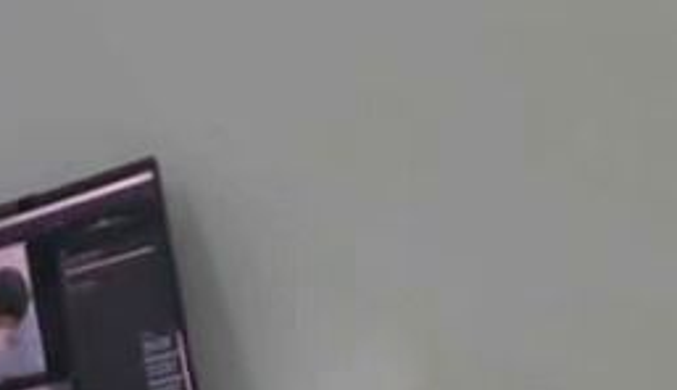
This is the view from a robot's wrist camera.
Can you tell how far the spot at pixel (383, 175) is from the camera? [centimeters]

75.4 cm.

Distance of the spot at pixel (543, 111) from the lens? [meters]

0.688 m.

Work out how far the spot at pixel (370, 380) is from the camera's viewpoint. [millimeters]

764 mm.

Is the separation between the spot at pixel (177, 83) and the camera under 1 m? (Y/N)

Y.

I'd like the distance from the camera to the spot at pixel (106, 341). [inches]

33.1 in.

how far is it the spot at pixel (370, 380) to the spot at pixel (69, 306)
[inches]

11.5 in.

